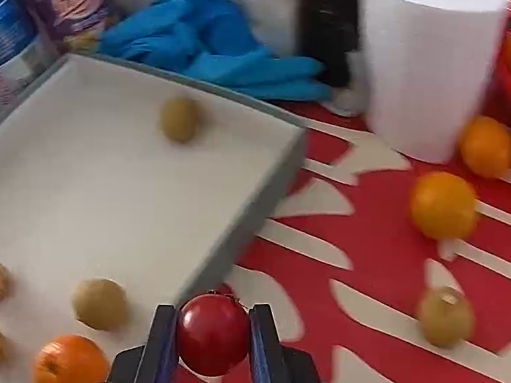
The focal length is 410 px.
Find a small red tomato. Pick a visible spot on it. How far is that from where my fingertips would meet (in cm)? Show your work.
Where the fingertips would meet: at (217, 325), depth ≈ 12.9 cm
Small red tomato: at (212, 322), depth ≈ 10.9 cm
Forward = object depth − fingertip depth = 10.9 − 12.9 = -2.0 cm
Right of the fingertips ≈ -0.2 cm
Down from the fingertips ≈ -0.6 cm
Straight-line distance = √(forward² + right² + down²) = √((-2.0)² + (-0.2)² + (-0.6)²) = 2.1 cm
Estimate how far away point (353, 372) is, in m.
0.163
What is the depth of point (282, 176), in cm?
20.5
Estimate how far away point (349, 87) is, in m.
0.249
